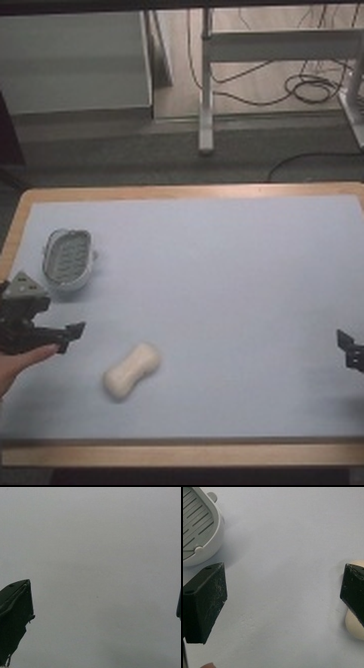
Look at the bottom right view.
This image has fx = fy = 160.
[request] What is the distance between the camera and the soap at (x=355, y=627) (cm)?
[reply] 16.5cm
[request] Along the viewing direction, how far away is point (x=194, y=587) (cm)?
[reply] 7.6cm
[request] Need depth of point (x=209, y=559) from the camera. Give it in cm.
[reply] 22.1cm
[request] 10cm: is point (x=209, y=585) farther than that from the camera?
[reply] no
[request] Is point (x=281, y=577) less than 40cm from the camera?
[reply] yes
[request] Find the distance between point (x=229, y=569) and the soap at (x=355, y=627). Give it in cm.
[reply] 16.2cm
